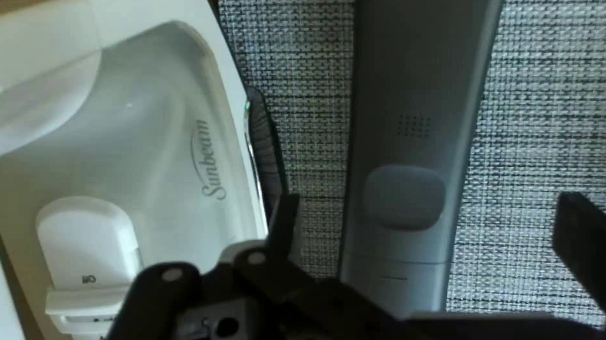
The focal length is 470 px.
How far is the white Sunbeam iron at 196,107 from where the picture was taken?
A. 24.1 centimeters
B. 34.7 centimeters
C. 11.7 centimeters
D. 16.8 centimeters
D
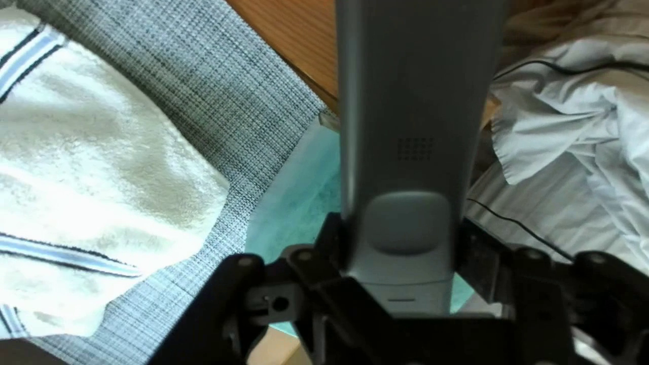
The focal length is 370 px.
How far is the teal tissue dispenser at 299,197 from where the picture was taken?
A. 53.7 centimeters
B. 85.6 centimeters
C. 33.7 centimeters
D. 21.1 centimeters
D
